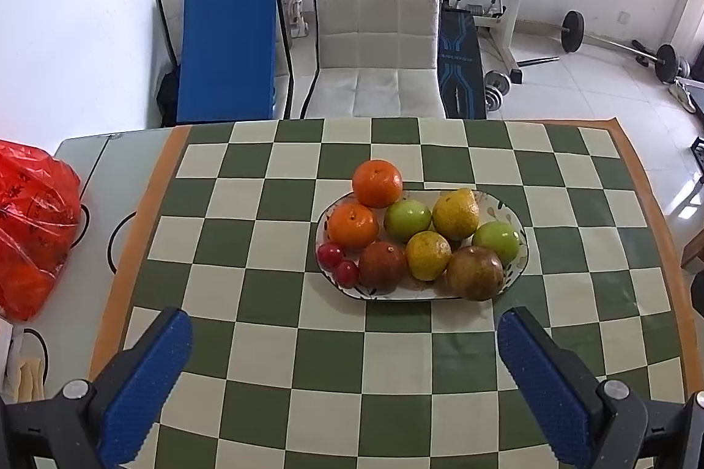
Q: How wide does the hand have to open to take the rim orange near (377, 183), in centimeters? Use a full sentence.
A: The breadth of the rim orange near (377, 183) is about 6.3 cm.
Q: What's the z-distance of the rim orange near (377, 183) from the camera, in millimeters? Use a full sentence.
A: Along the camera's viewing axis, the rim orange near (377, 183) is 454 mm out.
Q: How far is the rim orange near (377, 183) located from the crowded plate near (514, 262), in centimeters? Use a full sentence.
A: The distance separating the rim orange near (377, 183) and the crowded plate near (514, 262) is roughly 20.4 cm.
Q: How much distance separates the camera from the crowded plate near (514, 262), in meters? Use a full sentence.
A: The camera sees the crowded plate near (514, 262) at a depth of 0.438 m.
